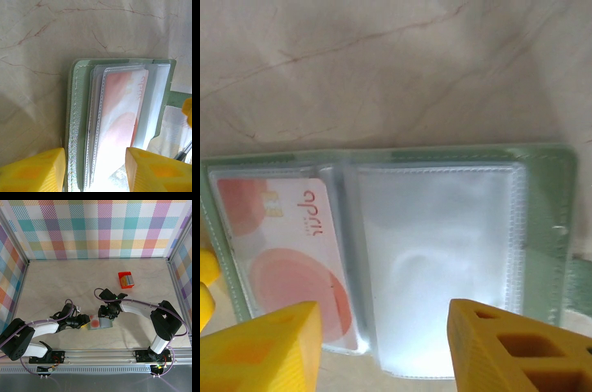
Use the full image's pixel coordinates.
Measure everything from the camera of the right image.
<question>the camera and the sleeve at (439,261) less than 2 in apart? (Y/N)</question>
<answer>N</answer>
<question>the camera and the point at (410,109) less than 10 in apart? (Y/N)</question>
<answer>Y</answer>
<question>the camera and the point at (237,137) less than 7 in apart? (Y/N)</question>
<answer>Y</answer>
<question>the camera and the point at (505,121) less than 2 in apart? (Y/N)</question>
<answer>N</answer>
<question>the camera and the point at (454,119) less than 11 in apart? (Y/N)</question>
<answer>Y</answer>
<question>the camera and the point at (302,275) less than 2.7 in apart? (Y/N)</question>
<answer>N</answer>
